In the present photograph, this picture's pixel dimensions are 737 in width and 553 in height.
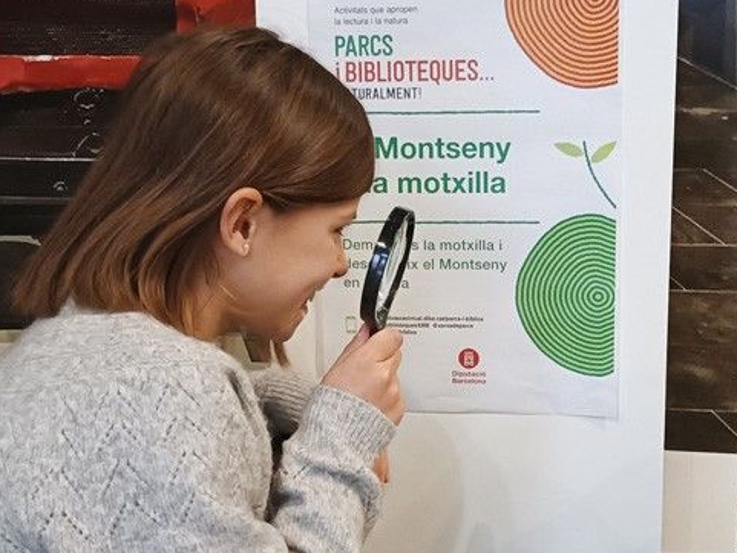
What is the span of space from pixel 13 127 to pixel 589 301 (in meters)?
1.45

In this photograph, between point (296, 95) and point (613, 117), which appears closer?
point (296, 95)

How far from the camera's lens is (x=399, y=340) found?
4.56ft

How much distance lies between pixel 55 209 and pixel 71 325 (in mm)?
1657

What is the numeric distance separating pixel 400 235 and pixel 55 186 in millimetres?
1256

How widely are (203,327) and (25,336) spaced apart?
0.57 feet

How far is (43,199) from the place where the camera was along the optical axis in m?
2.73

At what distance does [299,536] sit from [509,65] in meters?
0.92

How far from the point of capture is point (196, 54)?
1220 mm

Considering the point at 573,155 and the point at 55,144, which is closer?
the point at 573,155

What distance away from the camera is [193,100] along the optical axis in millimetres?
1193

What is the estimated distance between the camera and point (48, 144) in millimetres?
2704

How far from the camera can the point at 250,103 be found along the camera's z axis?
1.19 meters

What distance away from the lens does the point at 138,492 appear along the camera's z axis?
3.47ft

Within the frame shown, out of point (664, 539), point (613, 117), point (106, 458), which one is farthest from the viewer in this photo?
point (664, 539)

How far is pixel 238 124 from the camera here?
1183 mm

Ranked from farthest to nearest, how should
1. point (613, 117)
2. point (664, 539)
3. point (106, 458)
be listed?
point (664, 539) → point (613, 117) → point (106, 458)

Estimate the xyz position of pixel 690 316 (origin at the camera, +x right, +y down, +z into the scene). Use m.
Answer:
(0.65, 0.08, 2.39)

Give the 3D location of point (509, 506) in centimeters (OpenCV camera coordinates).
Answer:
(23, 38, 200)

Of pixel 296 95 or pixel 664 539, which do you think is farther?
pixel 664 539

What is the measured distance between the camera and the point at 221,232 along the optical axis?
1.21 meters

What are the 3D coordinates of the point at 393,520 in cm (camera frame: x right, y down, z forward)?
(4, 40, 200)

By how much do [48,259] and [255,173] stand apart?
0.23 meters
